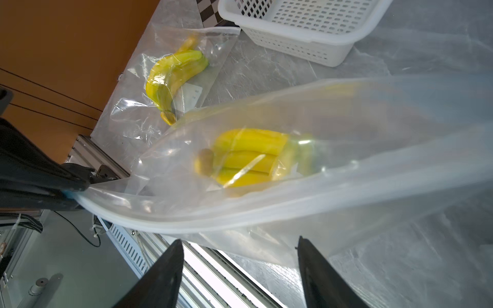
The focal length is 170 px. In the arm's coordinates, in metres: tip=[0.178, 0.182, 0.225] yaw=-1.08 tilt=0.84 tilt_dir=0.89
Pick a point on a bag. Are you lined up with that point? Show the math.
Bag: at (161, 65)
Where the gripper would land if lowered straight down: (293, 221)
Offset right in the picture ~ -0.241 m
Offset up in the picture ~ 0.292 m
Picture right, in the arm's axes = (cos(yaw), sin(yaw)) = (cos(-1.08), sin(-1.08)) = (0.471, -0.882)
Picture up, in the arm's axes = (-sin(yaw), cos(yaw)) = (0.882, 0.471)
Move = offset right * picture right + offset up * picture up = -0.241 * (0.471, -0.882) + 0.292 * (0.882, 0.471) = (0.144, 0.350) m
New position = tip + move = (0.178, 0.182) + (0.144, 0.350) = (0.322, 0.532) m
Distance to move = sqrt(0.144**2 + 0.350**2) = 0.378 m
Lined up (within 0.02 m)? 0.378 >= 0.02, so no
